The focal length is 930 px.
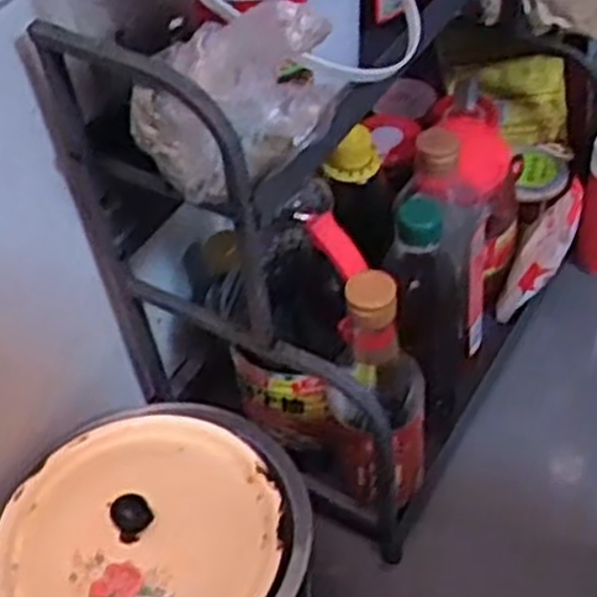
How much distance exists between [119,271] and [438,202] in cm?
23.3

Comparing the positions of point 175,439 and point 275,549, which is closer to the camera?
point 275,549

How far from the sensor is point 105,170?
0.577m

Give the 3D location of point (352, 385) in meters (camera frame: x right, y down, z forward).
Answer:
(0.034, 0.055, 0.594)

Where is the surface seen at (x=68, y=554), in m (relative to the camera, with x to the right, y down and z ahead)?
(-0.145, 0.161, 0.598)

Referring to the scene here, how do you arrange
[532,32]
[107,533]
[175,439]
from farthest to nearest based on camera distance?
[532,32] → [175,439] → [107,533]

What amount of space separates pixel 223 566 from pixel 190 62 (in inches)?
12.36

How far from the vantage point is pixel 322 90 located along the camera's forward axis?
1.746 feet

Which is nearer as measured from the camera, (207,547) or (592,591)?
(207,547)

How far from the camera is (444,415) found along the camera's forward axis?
779 millimetres

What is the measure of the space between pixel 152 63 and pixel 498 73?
47.4 cm

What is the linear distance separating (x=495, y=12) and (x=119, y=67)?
42.0cm

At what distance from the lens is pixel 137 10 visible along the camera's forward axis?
51.8 cm

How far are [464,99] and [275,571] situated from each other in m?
0.449

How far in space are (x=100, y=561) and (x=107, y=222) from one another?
0.700 ft

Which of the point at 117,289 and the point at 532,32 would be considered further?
the point at 532,32

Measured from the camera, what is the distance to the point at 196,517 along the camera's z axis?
616 mm

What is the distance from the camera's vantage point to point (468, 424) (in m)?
0.800

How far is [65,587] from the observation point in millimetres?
587

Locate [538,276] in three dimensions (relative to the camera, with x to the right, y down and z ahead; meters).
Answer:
(0.201, -0.018, 0.774)

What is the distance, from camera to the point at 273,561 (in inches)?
23.41

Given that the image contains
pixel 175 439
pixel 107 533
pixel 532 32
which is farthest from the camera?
pixel 532 32

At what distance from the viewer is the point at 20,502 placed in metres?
0.633
